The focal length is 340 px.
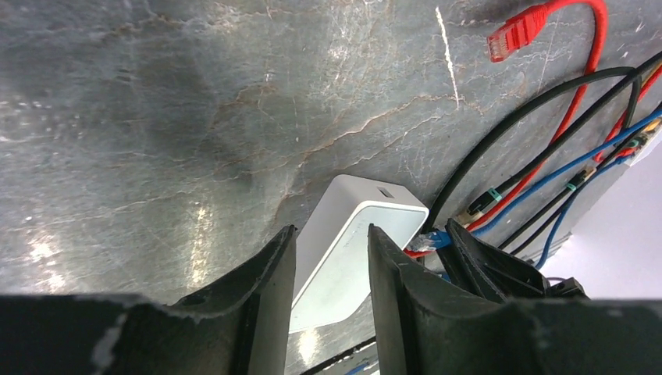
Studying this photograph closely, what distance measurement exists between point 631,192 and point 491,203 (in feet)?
2.08

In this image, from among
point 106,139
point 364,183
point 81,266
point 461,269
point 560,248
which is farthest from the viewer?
point 560,248

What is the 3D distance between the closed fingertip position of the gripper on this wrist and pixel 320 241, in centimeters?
2.6

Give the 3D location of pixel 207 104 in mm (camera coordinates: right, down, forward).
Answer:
(-43, -28, 111)

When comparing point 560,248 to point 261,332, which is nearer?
point 261,332

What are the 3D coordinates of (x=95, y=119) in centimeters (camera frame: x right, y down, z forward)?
(-6.9, -2.0, 9.6)

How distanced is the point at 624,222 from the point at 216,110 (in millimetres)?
912

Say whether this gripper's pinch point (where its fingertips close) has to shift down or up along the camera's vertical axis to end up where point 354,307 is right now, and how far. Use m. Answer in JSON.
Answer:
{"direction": "down", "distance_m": 0.063}

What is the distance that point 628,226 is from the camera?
72.4 cm

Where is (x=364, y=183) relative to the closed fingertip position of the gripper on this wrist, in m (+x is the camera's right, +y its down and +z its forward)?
(0.017, -0.021, 0.030)

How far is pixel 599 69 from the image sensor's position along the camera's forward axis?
0.893ft

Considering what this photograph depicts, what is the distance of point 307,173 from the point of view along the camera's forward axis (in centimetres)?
15.9

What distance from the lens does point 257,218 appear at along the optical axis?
0.523ft

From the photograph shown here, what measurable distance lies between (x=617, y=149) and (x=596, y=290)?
1.653 feet

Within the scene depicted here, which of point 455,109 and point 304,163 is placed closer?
point 304,163

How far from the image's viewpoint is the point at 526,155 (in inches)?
12.04

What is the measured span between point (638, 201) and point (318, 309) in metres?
0.81

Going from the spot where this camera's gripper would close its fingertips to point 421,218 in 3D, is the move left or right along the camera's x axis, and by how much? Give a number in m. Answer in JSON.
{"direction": "right", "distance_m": 0.052}

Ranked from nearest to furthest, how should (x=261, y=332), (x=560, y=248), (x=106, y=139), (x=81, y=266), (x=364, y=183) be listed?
(x=261, y=332), (x=106, y=139), (x=81, y=266), (x=364, y=183), (x=560, y=248)

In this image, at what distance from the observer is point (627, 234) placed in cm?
72.8

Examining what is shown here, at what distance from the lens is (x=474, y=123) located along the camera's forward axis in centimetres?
21.6

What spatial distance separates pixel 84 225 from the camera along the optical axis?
114 mm

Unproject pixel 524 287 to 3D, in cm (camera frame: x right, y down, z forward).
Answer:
(13.2, 6.9, 23.7)

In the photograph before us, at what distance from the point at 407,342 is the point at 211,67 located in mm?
94

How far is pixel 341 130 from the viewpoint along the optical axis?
15.3 cm

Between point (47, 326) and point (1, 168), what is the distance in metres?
0.09
